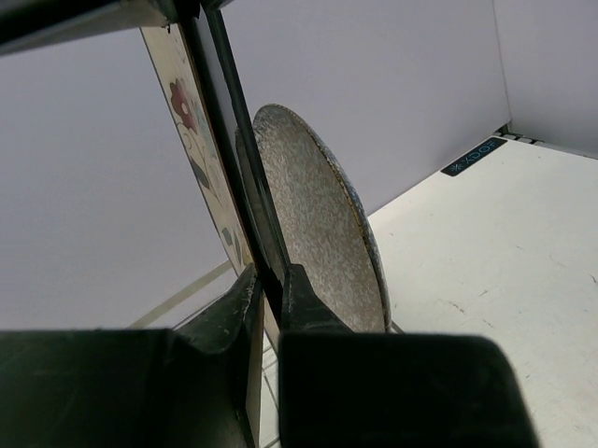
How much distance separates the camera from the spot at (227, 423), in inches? Around 2.6 inches.
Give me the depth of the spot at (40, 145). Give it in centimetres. Estimated at 41.1 centimetres.
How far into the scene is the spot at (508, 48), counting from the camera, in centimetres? Its depth is about 54.5 centimetres.
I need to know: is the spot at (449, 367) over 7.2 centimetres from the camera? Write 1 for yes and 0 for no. 0
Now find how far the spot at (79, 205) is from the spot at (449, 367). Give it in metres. They're about 0.506 metres apart.
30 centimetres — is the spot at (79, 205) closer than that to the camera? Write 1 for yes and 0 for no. 0
